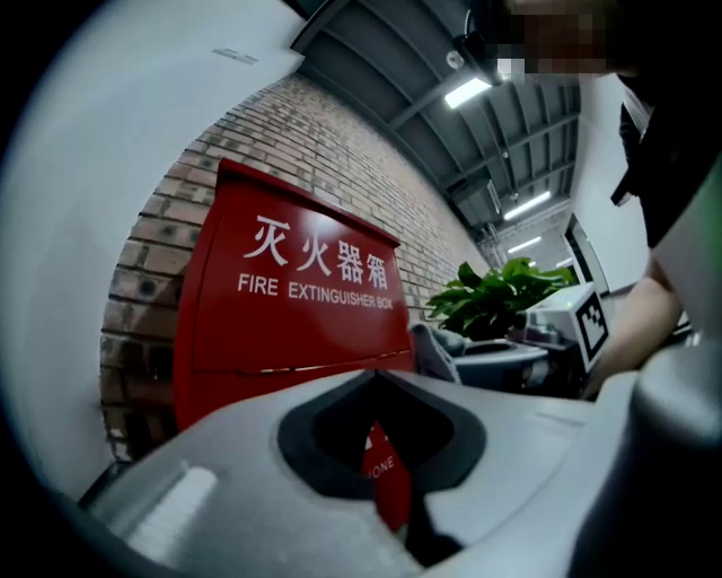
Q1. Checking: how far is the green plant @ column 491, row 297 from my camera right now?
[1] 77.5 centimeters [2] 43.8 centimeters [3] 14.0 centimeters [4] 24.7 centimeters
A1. 2

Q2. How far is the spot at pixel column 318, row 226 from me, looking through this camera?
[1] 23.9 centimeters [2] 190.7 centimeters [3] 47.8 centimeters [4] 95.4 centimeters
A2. 1

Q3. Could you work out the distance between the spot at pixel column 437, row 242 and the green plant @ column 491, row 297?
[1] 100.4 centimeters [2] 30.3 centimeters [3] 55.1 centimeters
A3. 1

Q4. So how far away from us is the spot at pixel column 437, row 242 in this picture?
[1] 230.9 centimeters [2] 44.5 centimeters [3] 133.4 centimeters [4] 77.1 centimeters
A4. 3

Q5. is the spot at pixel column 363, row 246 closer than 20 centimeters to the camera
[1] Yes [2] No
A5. 2

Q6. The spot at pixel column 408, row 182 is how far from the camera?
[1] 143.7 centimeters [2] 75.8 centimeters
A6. 1

